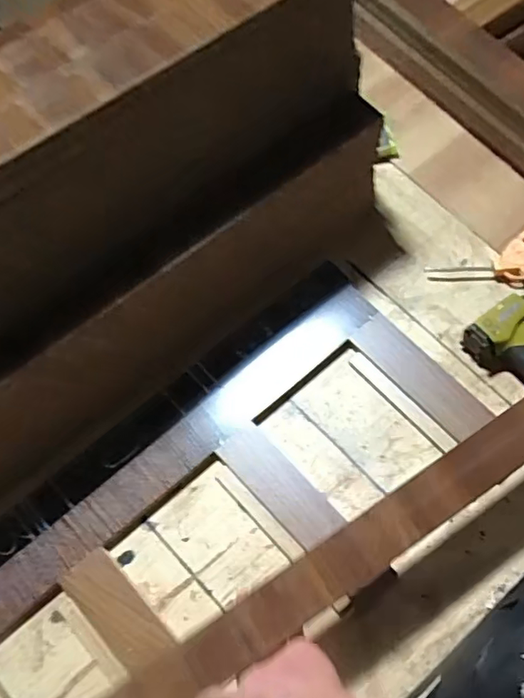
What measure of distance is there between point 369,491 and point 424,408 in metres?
0.130

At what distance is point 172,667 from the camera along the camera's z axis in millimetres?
505

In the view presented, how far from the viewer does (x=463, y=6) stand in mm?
899

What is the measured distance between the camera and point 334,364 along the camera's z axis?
0.764 m

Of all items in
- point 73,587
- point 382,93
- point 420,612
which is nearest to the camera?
point 420,612

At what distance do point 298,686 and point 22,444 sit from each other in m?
0.425

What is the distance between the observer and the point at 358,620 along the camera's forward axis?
0.585m

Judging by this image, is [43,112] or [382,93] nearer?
[43,112]

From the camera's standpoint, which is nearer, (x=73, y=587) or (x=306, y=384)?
(x=73, y=587)

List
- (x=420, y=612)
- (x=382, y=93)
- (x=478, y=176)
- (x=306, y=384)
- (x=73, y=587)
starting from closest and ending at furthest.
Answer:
1. (x=420, y=612)
2. (x=73, y=587)
3. (x=306, y=384)
4. (x=478, y=176)
5. (x=382, y=93)

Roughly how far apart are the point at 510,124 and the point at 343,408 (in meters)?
0.509

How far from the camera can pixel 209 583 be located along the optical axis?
0.649 meters

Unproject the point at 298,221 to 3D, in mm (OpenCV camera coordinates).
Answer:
(54, -159, 772)

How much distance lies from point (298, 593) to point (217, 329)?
1.264ft

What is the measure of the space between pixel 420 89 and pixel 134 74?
0.556 metres

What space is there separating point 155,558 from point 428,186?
67.8cm

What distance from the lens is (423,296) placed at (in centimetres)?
79.5

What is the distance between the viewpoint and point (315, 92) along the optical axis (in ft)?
2.356

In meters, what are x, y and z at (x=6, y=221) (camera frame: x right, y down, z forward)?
(-0.227, -0.107, 0.600)

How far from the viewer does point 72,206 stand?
2.059 ft

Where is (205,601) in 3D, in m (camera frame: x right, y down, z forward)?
(-0.067, 0.301, 0.637)

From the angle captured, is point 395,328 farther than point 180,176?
Yes

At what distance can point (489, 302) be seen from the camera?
77.4cm
